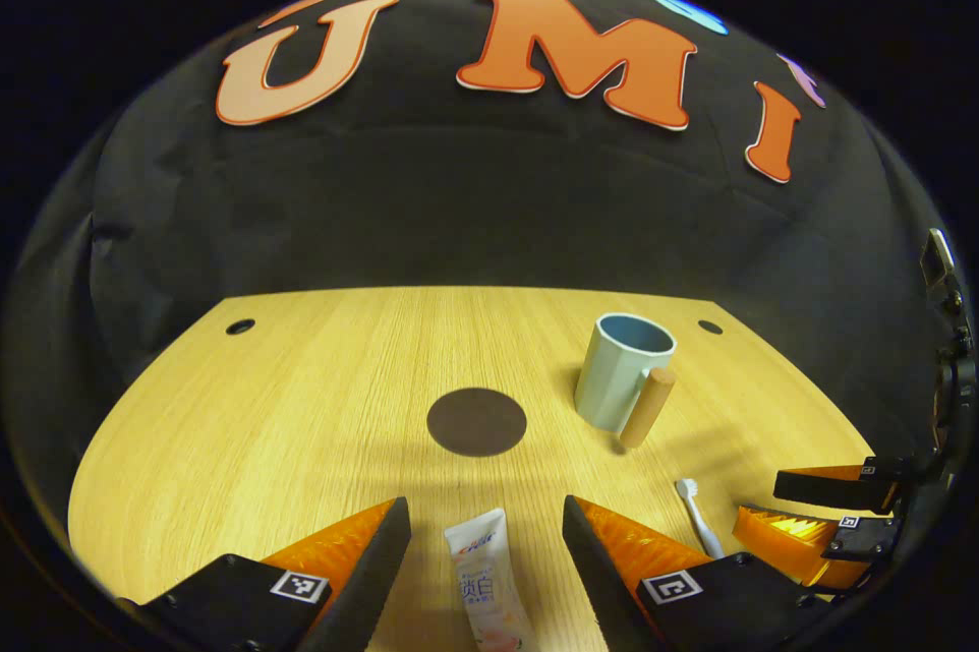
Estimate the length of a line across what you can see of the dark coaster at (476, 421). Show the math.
True size ≈ 8.0 cm
Edge pixels: (426, 422), (526, 422)
Size in the image = 526 - 426 = 100 px
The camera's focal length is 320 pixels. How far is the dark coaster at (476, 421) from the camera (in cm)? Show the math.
Depth = focal length · true size / size in the image = 320 · 8.0 / 100 = 25.6 cm
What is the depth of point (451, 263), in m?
0.441
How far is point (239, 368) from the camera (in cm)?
27.8
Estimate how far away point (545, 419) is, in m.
0.257
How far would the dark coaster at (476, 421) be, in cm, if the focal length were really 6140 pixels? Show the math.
Depth = focal length · true size / size in the image = 6140 · 8.0 / 100 = 491.2 cm
